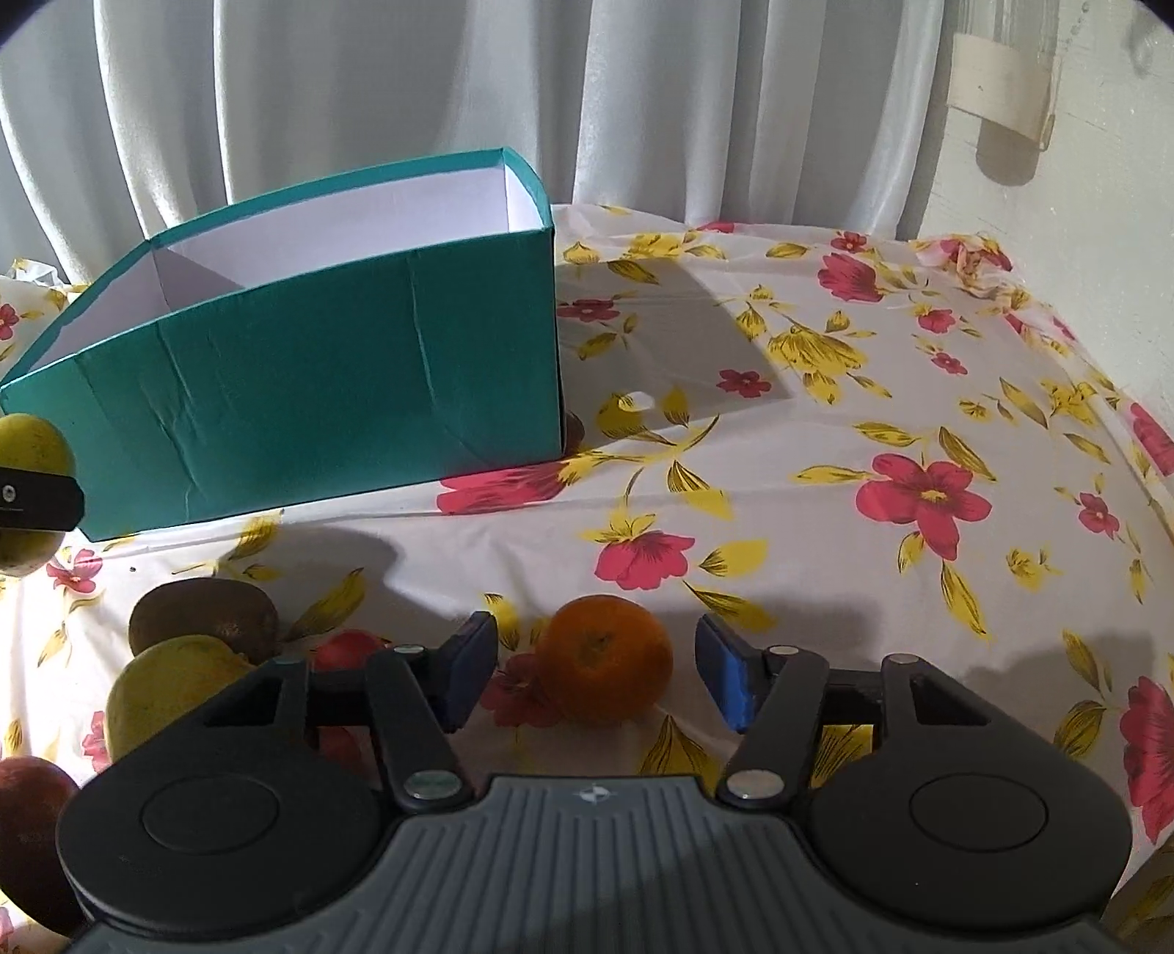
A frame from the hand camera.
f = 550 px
Sweeping the kiwi at [202, 613] farther from the orange at [609, 660]: fingers go on which side of the kiwi at [202, 613], right or left, in the camera view?
Answer: right
From the camera's viewpoint, on which side of the orange at [609, 660] is the kiwi at [202, 613] not located: left or right?
Answer: right
Should a planner that only sees the left half of the picture be able to grasp the yellow fruit at [169, 690]?
Answer: yes
